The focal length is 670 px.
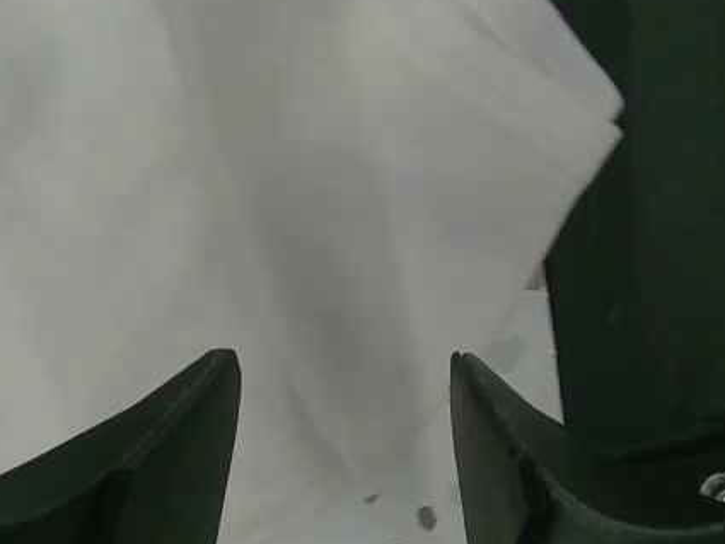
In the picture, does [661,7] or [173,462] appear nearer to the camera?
[173,462]

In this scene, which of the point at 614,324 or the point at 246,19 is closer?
the point at 246,19

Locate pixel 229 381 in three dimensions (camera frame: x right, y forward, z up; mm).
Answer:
(-27, 137, -22)

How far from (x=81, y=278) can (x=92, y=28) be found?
0.241ft

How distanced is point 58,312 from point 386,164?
11.1 cm

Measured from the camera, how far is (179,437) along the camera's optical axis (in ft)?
0.335

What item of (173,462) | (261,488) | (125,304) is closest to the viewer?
(173,462)

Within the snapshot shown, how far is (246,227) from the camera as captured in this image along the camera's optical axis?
20.1 cm

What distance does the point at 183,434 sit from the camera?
0.342ft

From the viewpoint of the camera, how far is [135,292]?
0.675ft

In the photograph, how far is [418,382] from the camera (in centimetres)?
21.9

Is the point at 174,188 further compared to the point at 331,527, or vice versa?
the point at 331,527

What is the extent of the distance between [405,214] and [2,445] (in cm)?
15.2

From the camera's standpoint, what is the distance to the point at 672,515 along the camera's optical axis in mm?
63

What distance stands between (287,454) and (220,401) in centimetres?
10.4

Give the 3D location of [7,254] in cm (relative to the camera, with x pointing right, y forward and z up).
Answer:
(-10.6, 20.1, 0.5)

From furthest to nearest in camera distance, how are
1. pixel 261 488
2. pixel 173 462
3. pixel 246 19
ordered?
pixel 261 488 > pixel 246 19 > pixel 173 462

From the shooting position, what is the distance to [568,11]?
184 millimetres

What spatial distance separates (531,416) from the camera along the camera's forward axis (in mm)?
103

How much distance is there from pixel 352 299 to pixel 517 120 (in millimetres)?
74

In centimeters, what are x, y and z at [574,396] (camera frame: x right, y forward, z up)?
(7.1, 22.2, -4.2)

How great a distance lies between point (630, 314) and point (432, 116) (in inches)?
3.58

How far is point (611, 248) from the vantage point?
0.205 m
